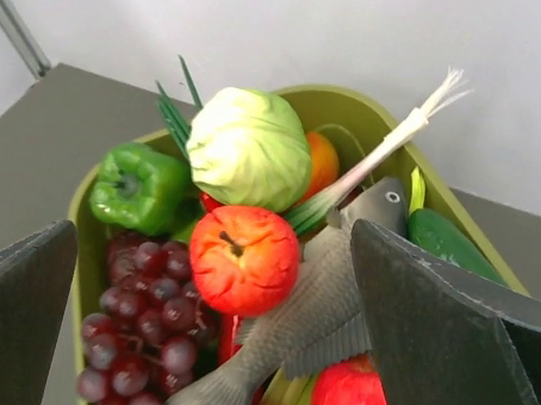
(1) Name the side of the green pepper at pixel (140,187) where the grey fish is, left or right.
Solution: right
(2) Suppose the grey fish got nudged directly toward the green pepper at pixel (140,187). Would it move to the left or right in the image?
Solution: left
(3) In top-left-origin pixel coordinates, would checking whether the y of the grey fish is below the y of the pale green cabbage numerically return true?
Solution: no
